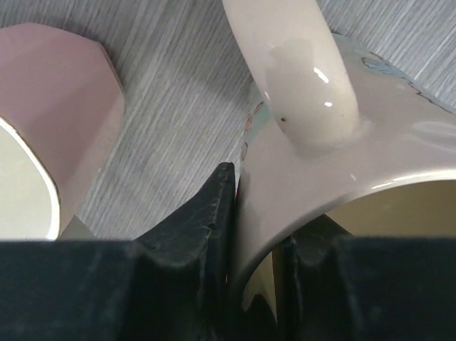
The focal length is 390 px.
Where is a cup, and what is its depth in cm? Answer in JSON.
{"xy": [4, 102], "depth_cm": 11.7}
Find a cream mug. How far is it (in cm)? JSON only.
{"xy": [362, 154], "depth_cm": 8.2}
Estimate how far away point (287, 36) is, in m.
0.080
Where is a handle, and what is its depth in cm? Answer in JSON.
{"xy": [280, 28], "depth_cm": 8.0}
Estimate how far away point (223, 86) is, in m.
0.231
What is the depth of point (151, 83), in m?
0.229
